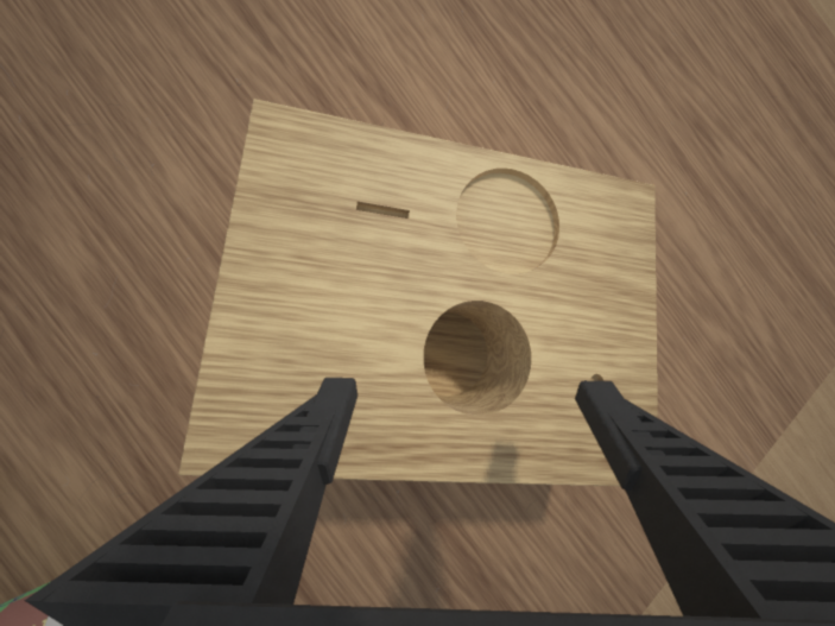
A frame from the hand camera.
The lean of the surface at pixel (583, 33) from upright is 90°.
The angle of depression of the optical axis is 80°.
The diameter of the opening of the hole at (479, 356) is 49 millimeters.
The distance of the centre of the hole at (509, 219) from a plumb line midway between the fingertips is 79 millimeters.
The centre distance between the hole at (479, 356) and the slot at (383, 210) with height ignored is 76 millimeters.
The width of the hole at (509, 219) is 52 millimeters.
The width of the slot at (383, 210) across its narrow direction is 4 millimeters.
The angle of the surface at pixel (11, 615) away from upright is 26°.
